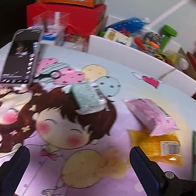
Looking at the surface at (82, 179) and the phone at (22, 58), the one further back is the phone at (22, 58).
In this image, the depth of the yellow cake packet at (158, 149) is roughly 17.8 cm.
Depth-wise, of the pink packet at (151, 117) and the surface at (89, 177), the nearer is the surface at (89, 177).
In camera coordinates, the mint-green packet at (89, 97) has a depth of 23.1 cm.
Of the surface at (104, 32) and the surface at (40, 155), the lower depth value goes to the surface at (40, 155).
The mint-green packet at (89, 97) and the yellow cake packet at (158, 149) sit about 14.4 cm from each other.
